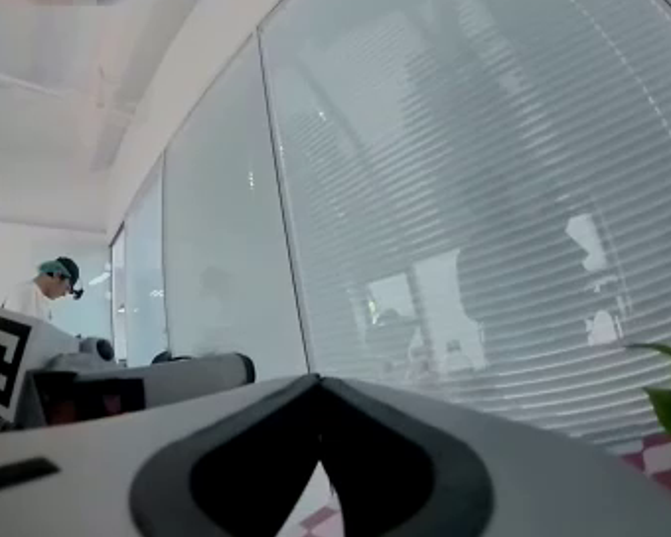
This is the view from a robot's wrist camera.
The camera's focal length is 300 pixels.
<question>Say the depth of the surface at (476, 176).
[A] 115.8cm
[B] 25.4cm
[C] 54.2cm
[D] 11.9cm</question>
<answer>C</answer>
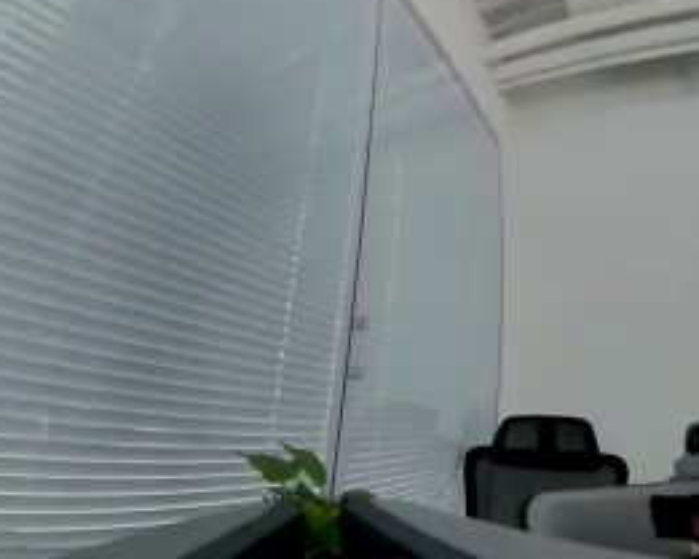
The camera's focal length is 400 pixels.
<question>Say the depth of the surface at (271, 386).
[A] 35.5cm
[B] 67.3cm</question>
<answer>B</answer>
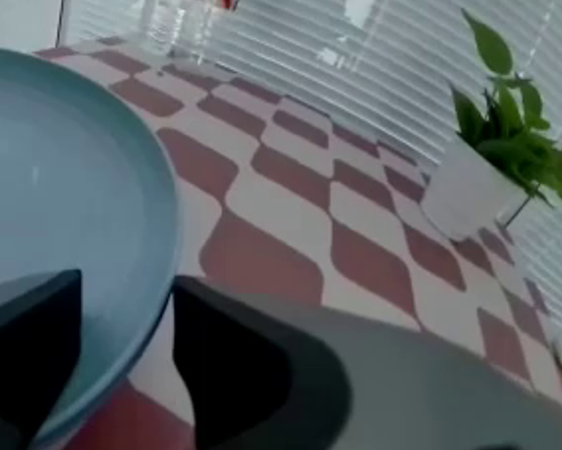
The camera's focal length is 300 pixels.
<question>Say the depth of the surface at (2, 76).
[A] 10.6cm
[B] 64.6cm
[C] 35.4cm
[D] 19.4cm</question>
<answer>A</answer>
